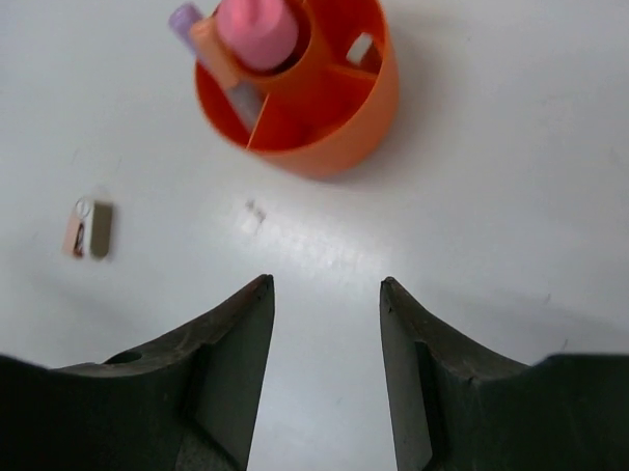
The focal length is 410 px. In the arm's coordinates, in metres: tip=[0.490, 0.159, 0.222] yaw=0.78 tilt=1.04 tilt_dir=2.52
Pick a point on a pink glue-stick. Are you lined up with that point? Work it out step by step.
Pink glue-stick: at (256, 25)
Going straight down, the gripper lands at: (402, 290)
Offset right in the picture ≈ -0.056 m
Offset up in the picture ≈ 0.145 m
Picture right, in the arm's axes = (cos(yaw), sin(yaw)) = (cos(0.78), sin(0.78)) = (0.711, 0.703)
Picture up, in the arm's axes = (-sin(yaw), cos(yaw)) = (-0.703, 0.711)
Move = offset right × picture right + offset up × picture up = -0.056 × (0.711, 0.703) + 0.145 × (-0.703, 0.711) = (-0.142, 0.064) m
Target = tip + move = (0.490, 0.159) + (-0.142, 0.064) = (0.348, 0.223) m
Distance to move = √((-0.142)² + 0.064²) = 0.156 m
Lined up (within 0.02 m)? 0.156 ≥ 0.02, so no
